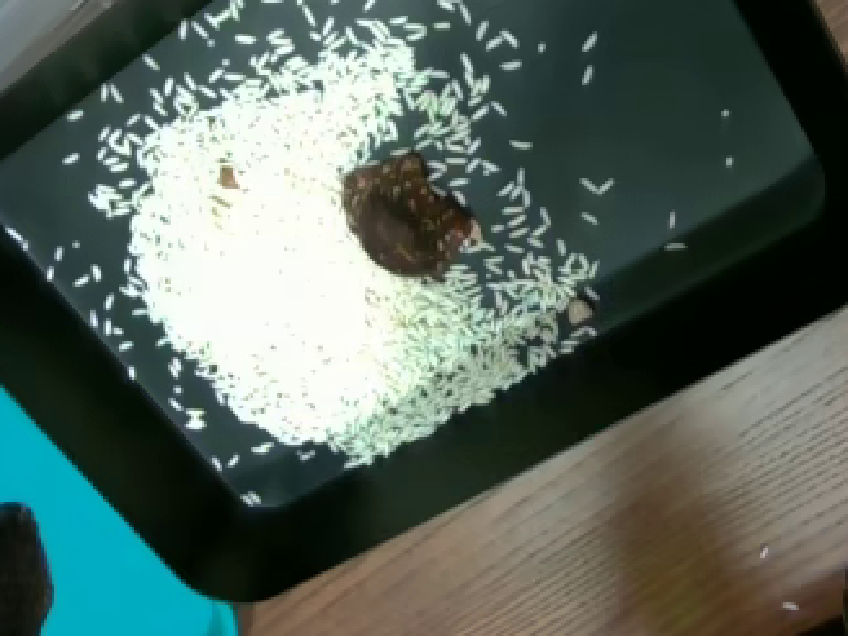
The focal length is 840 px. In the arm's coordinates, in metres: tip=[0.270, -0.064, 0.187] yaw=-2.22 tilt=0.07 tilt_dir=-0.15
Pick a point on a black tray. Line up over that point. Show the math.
Black tray: pixel (797, 218)
Going straight down, the gripper lands at: (467, 142)
Offset right in the image ≈ 0.110 m
Offset up in the image ≈ -0.024 m
Image right, in the arm's axes = (cos(yaw), sin(yaw)) = (cos(-2.22), sin(-2.22)) = (-0.605, -0.797)
Image up, in the arm's axes = (-sin(yaw), cos(yaw)) = (0.797, -0.605)
Move = offset right × image right + offset up × image up = 0.110 × (-0.605, -0.797) + (-0.024) × (0.797, -0.605) = (-0.086, -0.073) m
New position = tip + move = (0.270, -0.064) + (-0.086, -0.073) = (0.184, -0.137) m
Length of the move = √((-0.086)² + (-0.073)²) = 0.113 m
Lined up already (within 0.02 m)? 0.113 ≥ 0.02, so no
